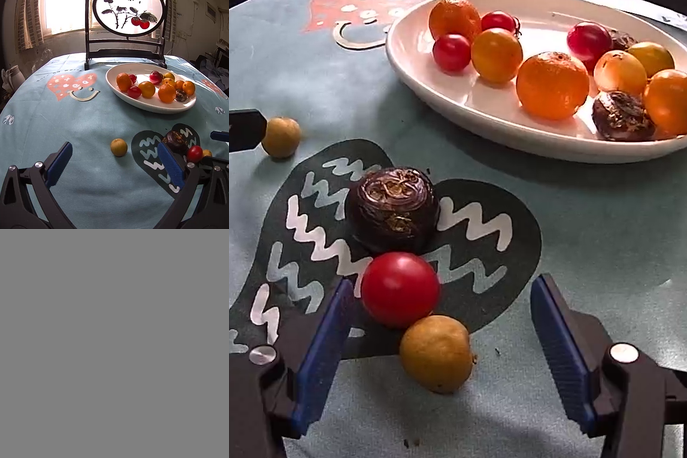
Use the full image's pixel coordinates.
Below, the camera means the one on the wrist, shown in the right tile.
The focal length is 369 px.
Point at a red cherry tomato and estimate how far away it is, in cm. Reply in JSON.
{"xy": [399, 288], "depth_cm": 13.2}
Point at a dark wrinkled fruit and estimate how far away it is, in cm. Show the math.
Location: (391, 209)
Edge pixels: (345, 209), (437, 210)
Apparent span = √((437 − 345)² + (210 − 209)²) = 92 px
Real span ≈ 4.1 cm
Distance = focal length × real span / apparent span = 369 × 4.1 / 92 = 16.4 cm
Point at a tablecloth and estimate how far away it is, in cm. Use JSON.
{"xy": [659, 252], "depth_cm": 16.0}
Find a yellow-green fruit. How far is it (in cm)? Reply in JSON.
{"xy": [435, 353], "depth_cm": 11.7}
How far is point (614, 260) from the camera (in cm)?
15.9
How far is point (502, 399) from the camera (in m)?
0.121
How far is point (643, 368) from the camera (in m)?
0.067
